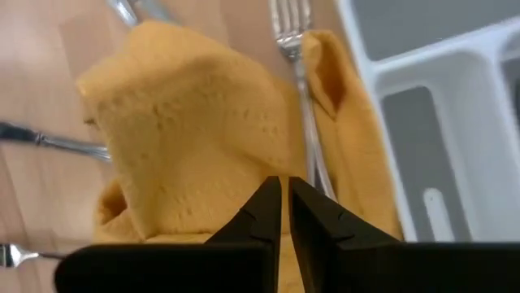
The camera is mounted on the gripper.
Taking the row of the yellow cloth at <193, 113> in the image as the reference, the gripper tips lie below it.
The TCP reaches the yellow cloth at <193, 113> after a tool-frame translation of 44 mm left, 24 mm up and 36 mm forward.
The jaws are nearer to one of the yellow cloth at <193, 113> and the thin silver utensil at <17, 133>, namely the yellow cloth.
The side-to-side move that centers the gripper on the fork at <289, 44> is 11 mm right.
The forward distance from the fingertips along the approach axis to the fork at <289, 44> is 108 mm.
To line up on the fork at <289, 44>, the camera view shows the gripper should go up.
